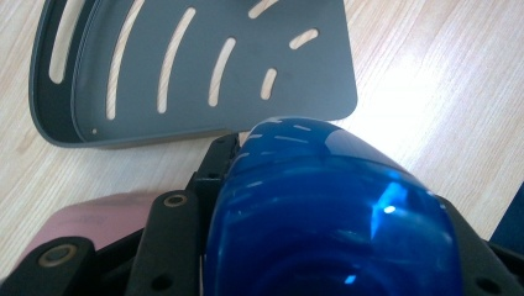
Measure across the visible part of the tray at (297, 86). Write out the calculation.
Actual span ~ 22.4 cm
Opposite edges: (30, 74), (354, 74)
Span in the image = 354 - 30 = 324 px
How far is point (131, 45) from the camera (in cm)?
21.1
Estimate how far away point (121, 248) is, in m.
0.07
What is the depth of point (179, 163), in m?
0.21
